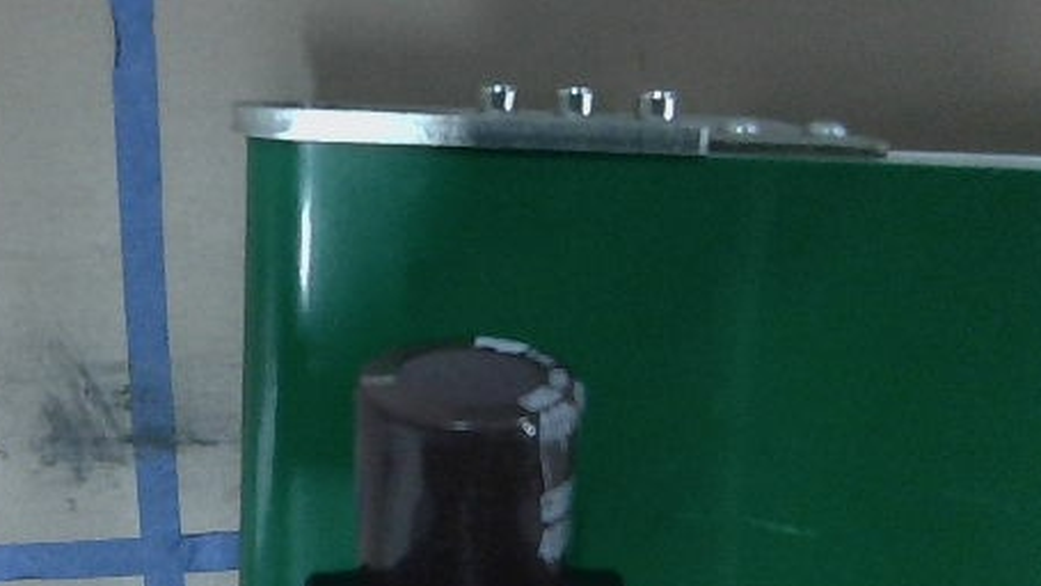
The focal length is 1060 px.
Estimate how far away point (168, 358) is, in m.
0.261
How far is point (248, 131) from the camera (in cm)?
18.5
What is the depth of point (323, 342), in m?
0.192
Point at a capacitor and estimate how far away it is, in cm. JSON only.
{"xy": [465, 424], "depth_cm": 12.8}
